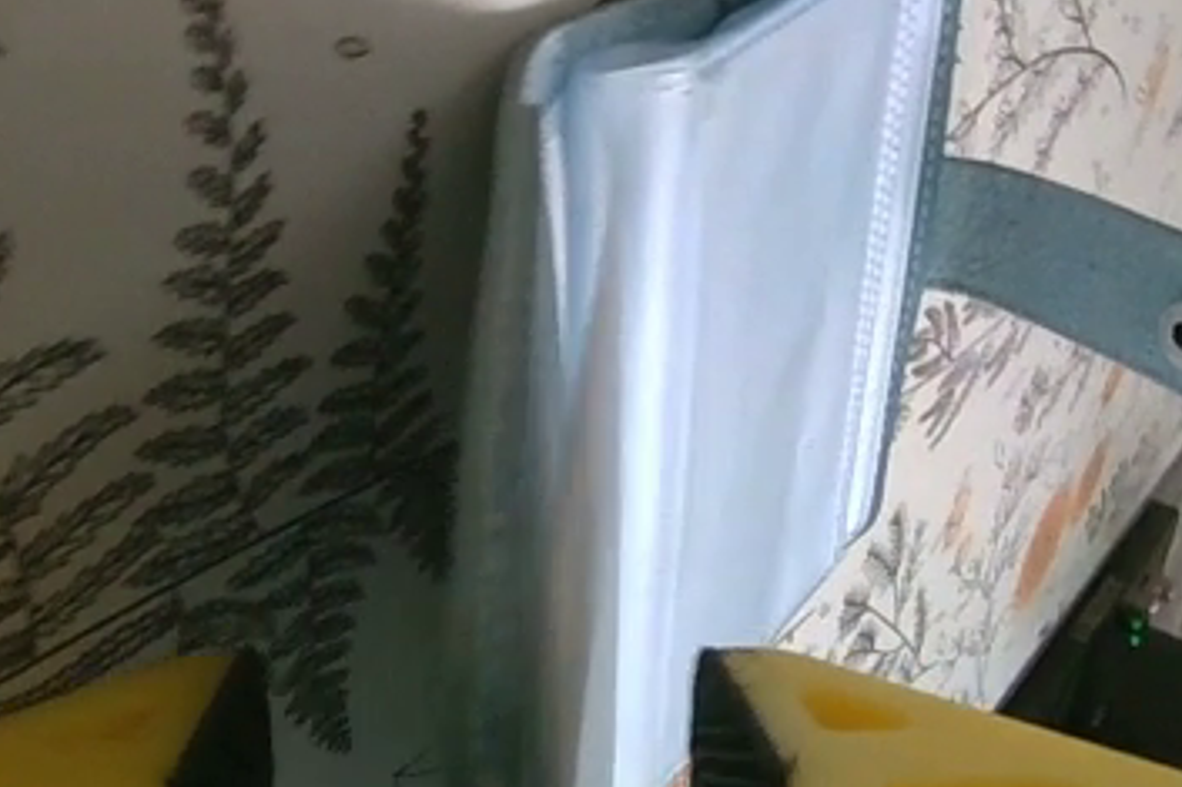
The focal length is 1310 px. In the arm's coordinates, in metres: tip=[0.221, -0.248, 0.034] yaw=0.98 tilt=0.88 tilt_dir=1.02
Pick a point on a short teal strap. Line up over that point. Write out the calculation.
Short teal strap: at (1089, 269)
Spot straight below the gripper: (268, 580)
Error right in the image ~ 0.110 m
Error up in the image ~ -0.004 m
Image right, in the arm's axes = (cos(yaw), sin(yaw)) = (cos(0.98), sin(0.98)) = (0.557, 0.830)
Image up, in the arm's axes = (-sin(yaw), cos(yaw)) = (-0.830, 0.557)
Move = error right * image right + error up * image up = 0.110 * (0.557, 0.830) + (-0.004) * (-0.830, 0.557) = (0.065, 0.089) m
Target = tip + move = (0.221, -0.248) + (0.065, 0.089) = (0.286, -0.159) m
Length of the move = sqrt(0.065**2 + 0.089**2) = 0.110 m
Lined up already (within 0.02 m)? 0.110 >= 0.02, so no
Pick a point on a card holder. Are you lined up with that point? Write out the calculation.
Card holder: at (731, 202)
Spot straight below the gripper: (268, 580)
Error right in the image ~ 0.052 m
Error up in the image ~ 0.019 m
Image right, in the arm's axes = (cos(yaw), sin(yaw)) = (cos(0.98), sin(0.98)) = (0.557, 0.830)
Image up, in the arm's axes = (-sin(yaw), cos(yaw)) = (-0.830, 0.557)
Move = error right * image right + error up * image up = 0.052 * (0.557, 0.830) + 0.019 * (-0.830, 0.557) = (0.013, 0.054) m
Target = tip + move = (0.221, -0.248) + (0.013, 0.054) = (0.234, -0.194) m
Length of the move = sqrt(0.013**2 + 0.054**2) = 0.056 m
Lined up (within 0.02 m)? 0.056 >= 0.02, so no
